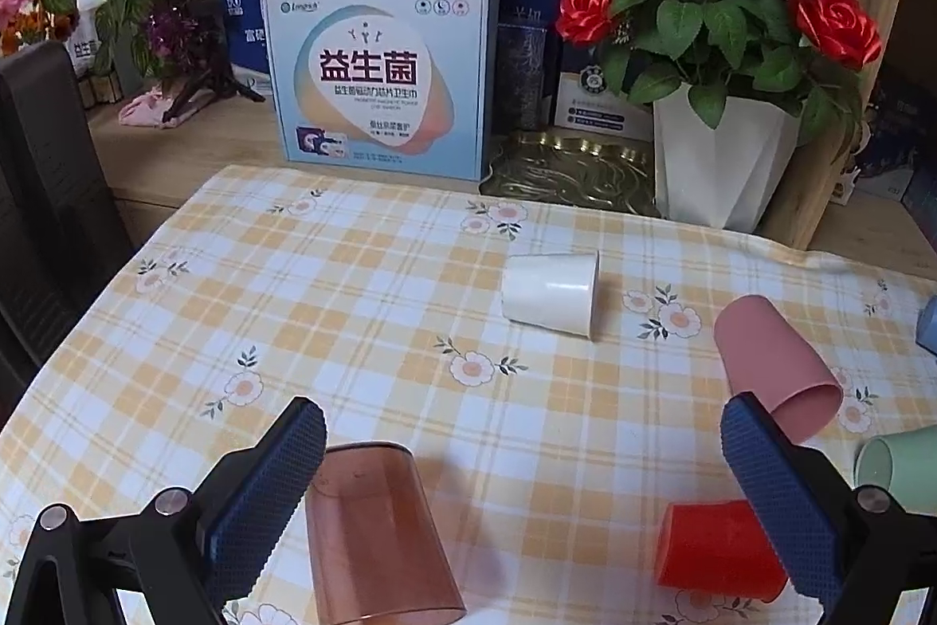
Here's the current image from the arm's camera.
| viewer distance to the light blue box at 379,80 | 52.3 centimetres |
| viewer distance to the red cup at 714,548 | 20.4 centimetres |
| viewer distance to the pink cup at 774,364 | 29.2 centimetres |
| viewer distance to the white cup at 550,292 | 34.7 centimetres |
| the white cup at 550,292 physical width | 6.8 centimetres |
